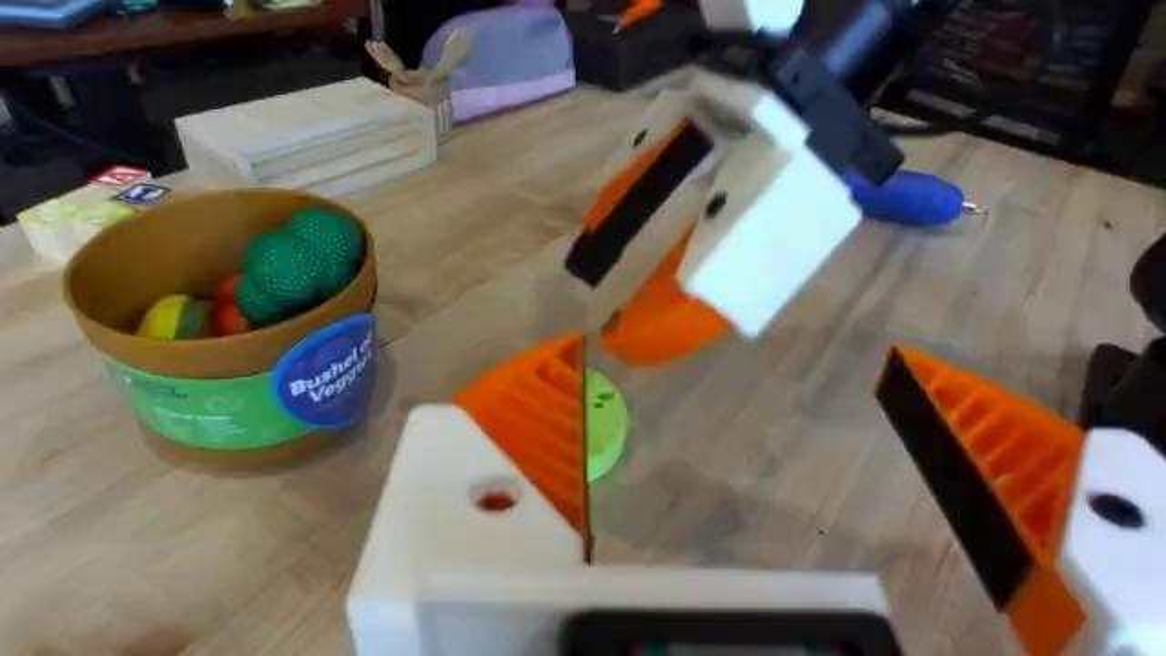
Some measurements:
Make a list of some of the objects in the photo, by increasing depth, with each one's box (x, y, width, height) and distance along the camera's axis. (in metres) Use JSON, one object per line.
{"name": "brown toy bucket", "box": [64, 190, 313, 278], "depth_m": 0.308}
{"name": "bright green round object", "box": [244, 231, 77, 79], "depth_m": 0.328}
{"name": "green toy vegetable", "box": [235, 210, 129, 118], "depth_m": 0.328}
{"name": "yellow toy vegetable", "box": [137, 293, 74, 46], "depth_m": 0.342}
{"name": "red toy vegetable", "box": [211, 273, 40, 64], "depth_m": 0.364}
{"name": "bright green round object", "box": [585, 368, 45, 115], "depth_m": 0.381}
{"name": "blue screwdriver", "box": [844, 171, 142, 57], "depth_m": 0.600}
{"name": "light wooden box", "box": [177, 78, 260, 119], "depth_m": 0.604}
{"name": "wooden spoon", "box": [364, 40, 44, 40], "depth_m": 0.629}
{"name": "wooden spoon", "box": [423, 29, 51, 58], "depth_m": 0.663}
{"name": "wooden utensil holder", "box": [390, 71, 64, 71], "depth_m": 0.668}
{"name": "purple fabric bag", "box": [423, 0, 153, 122], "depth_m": 0.758}

